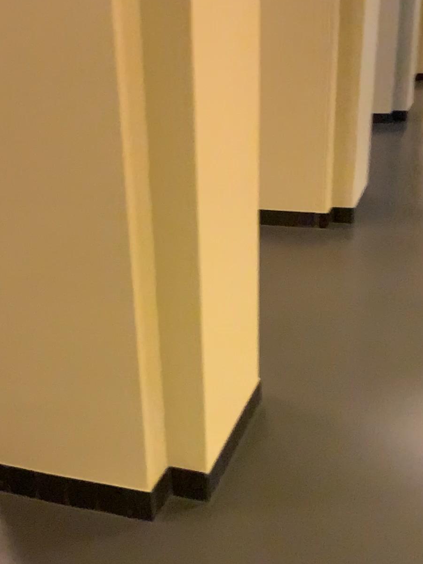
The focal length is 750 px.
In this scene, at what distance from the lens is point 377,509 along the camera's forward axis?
2068 mm

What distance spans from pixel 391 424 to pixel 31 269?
1294mm

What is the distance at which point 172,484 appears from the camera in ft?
6.93

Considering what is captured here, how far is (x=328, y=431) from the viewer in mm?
2432

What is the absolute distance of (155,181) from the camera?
5.77 ft

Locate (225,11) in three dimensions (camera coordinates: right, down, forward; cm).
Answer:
(3, -66, 184)

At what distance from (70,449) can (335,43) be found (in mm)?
2891

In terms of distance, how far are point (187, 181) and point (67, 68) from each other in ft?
1.21

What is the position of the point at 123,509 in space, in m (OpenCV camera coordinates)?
(-0.25, 0.64, 2.07)

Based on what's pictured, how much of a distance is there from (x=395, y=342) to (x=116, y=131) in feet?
5.73

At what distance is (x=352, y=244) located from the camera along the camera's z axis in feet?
13.6

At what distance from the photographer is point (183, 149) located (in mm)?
1739

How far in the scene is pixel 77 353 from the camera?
1929 millimetres

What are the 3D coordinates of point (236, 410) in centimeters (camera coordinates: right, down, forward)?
(8, 39, 226)

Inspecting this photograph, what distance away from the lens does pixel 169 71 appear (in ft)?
5.52

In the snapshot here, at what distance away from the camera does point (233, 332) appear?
7.14 ft

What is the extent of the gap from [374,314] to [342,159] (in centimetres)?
135
